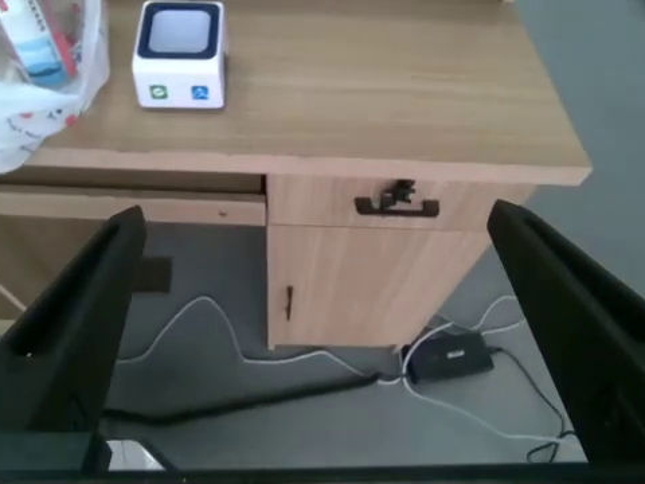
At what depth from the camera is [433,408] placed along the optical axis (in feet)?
3.659

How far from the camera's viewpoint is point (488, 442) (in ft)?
3.582

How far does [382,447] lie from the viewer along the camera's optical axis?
105.7cm

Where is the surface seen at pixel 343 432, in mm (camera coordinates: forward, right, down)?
(1060, 48, 456)

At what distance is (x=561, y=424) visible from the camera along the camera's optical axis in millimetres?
1141

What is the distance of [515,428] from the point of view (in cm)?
111.7

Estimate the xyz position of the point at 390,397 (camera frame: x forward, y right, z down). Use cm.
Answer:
(111.3, 16.7, 38.7)

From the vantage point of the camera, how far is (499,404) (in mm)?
1140

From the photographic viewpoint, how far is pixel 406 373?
3.734ft

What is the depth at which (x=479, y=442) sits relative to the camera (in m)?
1.091

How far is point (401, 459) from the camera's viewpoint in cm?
106.3

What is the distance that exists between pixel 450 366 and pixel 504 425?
18.4 centimetres

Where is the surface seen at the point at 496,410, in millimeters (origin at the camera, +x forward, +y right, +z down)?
(1132, 430, 420)
